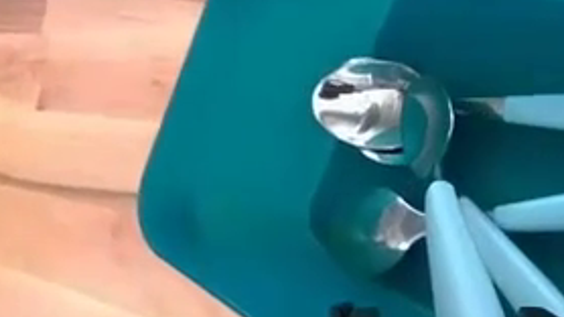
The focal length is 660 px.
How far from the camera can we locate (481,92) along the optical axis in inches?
8.21

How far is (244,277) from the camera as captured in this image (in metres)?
0.20

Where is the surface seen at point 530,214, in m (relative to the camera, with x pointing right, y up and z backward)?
(0.071, -0.016, -0.180)

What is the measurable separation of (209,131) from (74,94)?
182mm

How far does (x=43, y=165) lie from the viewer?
38.0cm

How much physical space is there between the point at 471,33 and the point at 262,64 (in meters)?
0.07

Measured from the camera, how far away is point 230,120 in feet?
0.70

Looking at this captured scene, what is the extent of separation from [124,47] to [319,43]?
15.2cm

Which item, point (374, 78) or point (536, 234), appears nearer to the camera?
point (536, 234)

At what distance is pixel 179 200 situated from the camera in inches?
8.30

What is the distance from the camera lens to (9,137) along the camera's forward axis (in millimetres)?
409

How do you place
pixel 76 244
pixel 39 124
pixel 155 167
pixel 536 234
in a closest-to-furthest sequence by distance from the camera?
1. pixel 536 234
2. pixel 155 167
3. pixel 76 244
4. pixel 39 124

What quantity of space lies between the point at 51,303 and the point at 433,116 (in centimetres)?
23.5

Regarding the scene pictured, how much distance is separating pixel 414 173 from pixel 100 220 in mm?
180

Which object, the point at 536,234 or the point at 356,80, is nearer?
the point at 536,234

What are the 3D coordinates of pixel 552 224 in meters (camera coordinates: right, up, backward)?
(0.076, -0.018, -0.176)

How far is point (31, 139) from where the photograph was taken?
0.39 meters

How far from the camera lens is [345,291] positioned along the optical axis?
21.6cm

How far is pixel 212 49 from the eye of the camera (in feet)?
0.67

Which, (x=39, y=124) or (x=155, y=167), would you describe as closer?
(x=155, y=167)

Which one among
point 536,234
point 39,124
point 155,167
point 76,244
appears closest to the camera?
point 536,234

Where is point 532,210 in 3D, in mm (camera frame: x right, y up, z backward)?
(71, -14, -180)

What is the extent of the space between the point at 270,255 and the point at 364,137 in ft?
0.16
